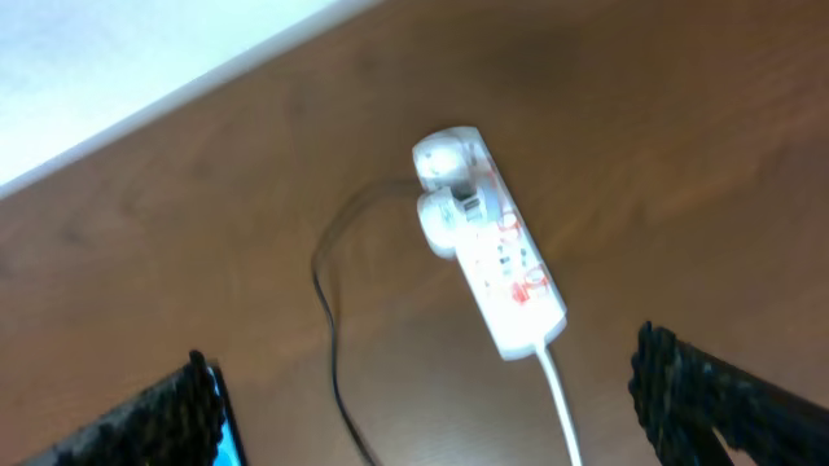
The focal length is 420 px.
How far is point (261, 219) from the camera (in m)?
0.459
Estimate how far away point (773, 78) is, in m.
0.363
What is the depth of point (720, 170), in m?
0.362
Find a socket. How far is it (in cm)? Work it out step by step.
Position in the image: (491, 242)
Edge pixels: (428, 136), (574, 429)
Apparent size = √((574 - 428)² + (429 - 136)²) = 327 px
Real size ≈ 29.0 cm
Distance from the camera = focal length × real size / apparent size = 420 × 29.0 / 327 = 37.2 cm
